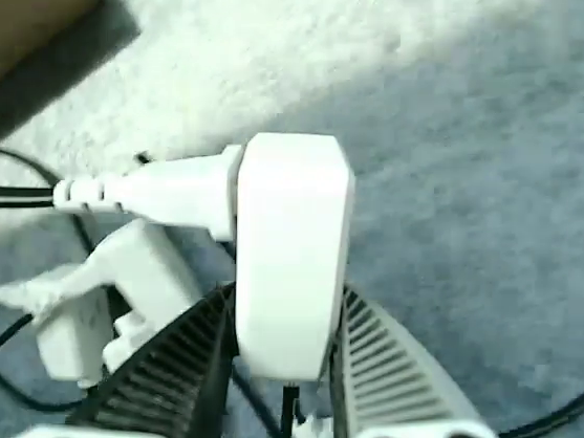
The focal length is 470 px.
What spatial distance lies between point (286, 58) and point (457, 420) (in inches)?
5.13

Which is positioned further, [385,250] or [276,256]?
[385,250]

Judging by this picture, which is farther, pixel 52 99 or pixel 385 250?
pixel 52 99

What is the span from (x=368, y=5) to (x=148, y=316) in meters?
0.133

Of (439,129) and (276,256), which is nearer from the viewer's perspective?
(276,256)

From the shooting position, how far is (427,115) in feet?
0.524

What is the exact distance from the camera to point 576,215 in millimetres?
154

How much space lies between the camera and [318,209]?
0.096m

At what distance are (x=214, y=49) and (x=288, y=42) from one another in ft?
0.093

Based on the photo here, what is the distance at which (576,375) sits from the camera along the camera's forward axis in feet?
0.536

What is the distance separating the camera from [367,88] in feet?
0.535

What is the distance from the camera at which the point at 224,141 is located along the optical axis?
0.596 ft

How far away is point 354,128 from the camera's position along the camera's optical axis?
6.59 inches

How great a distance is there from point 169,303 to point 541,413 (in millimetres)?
140

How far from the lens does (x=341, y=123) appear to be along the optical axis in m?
0.168

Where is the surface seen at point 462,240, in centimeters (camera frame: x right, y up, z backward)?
(5.9, -0.7, -16.5)

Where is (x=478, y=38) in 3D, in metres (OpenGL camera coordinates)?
(0.058, 0.056, -0.151)

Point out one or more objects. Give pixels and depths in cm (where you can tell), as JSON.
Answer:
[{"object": "white corded plug", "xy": [151, 193]}, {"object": "white rounded socket block", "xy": [294, 240], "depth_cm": 9.9}]
